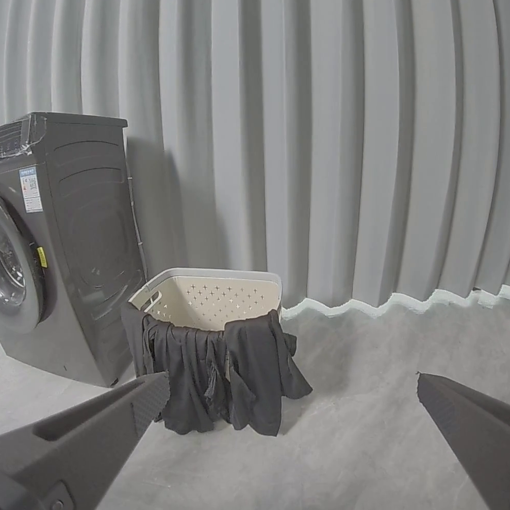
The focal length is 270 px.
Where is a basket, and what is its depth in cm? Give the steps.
Pixel: (213, 295)
Edge pixels: (133, 295), (280, 304)
Size in pixels = √((280 - 133)² + (304 - 295)²) = 147 px
Real size ≈ 42.0 cm
Depth = focal length × real size / size in pixels = 270 × 42.0 / 147 = 77.1 cm
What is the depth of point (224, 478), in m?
0.500
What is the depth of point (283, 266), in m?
1.129
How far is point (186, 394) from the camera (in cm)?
56.2
